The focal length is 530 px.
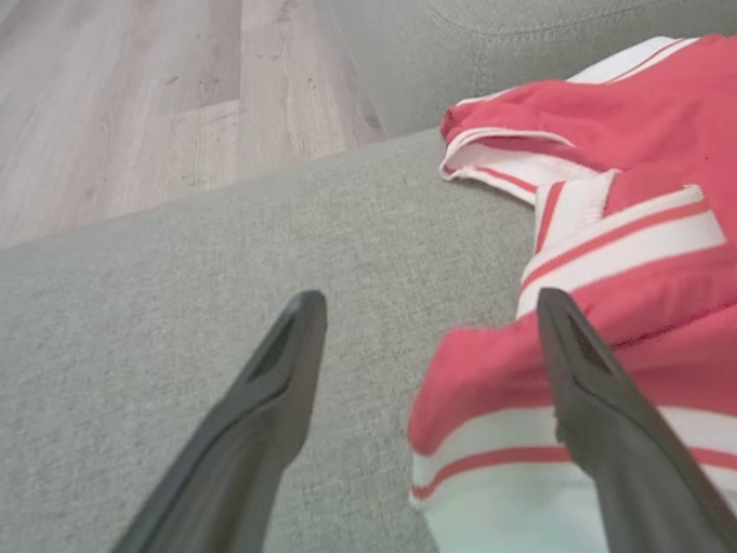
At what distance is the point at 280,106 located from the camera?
39.61 inches

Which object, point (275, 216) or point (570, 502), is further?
point (275, 216)

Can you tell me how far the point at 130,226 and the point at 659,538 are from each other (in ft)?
0.859

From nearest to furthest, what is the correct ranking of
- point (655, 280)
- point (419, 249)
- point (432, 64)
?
point (655, 280), point (419, 249), point (432, 64)

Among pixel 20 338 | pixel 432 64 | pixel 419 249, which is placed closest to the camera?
pixel 419 249

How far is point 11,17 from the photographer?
1598 millimetres

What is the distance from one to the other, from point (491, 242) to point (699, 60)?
167 millimetres

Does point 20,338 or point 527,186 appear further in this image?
point 20,338

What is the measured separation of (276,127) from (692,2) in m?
0.716

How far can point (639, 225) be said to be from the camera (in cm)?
13.5

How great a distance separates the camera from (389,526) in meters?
0.138

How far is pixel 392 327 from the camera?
0.591ft

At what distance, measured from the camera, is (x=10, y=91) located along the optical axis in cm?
126.9

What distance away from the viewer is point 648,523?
0.199 ft

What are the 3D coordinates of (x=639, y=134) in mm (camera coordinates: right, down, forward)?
(113, -59, 208)

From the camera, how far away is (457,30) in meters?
0.419

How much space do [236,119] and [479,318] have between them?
92.8cm

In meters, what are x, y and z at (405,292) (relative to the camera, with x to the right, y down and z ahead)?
(0.013, 0.006, 0.189)

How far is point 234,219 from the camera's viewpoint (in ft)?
0.818

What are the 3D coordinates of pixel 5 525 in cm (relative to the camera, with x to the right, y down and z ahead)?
(-10.9, 7.5, 17.0)

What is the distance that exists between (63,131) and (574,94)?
1.123m

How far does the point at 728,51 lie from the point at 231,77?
1.028m

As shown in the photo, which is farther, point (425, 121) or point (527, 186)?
point (425, 121)
